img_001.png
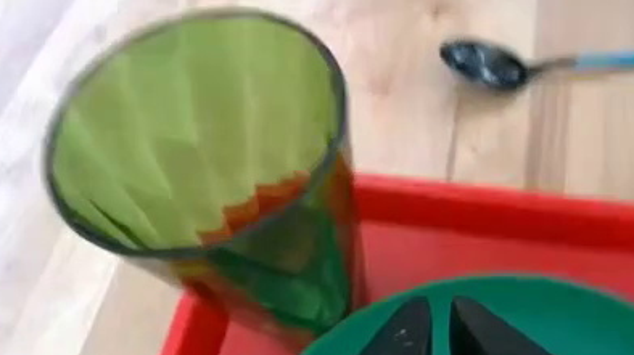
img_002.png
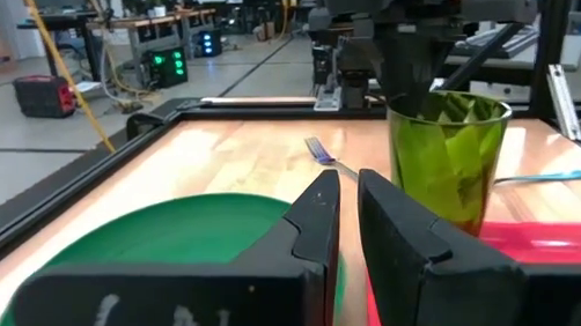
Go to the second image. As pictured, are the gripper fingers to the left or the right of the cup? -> left
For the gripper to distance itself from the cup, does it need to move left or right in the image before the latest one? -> right
